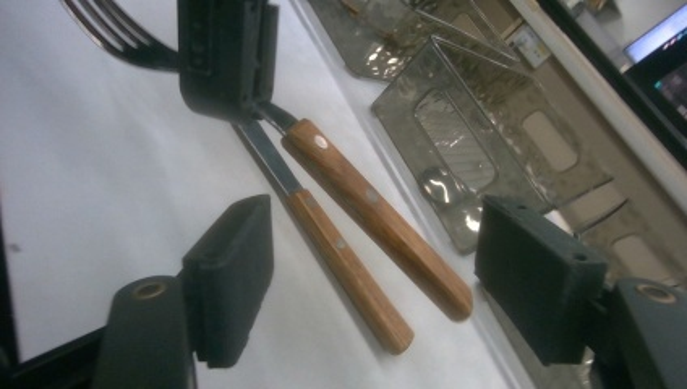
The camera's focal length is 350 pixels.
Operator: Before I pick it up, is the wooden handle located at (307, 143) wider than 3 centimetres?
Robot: No
